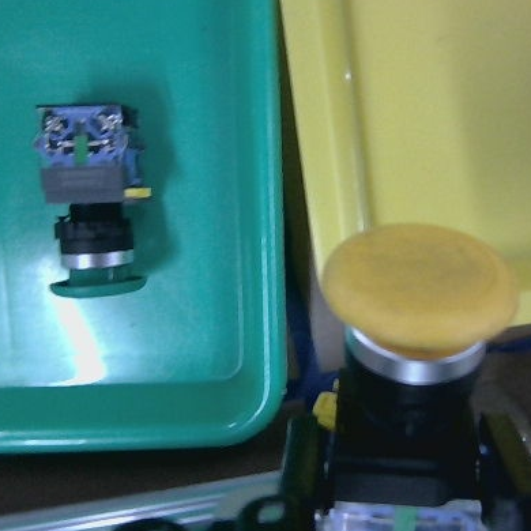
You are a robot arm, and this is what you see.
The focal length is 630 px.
I'd like to know the width of the yellow button at (425, 289). Answer: The real-world width of the yellow button at (425, 289) is close to 4.0 centimetres.
what depth is the yellow button at (425, 289) at Answer: As far as I can tell, the yellow button at (425, 289) is 13.0 centimetres from the camera.
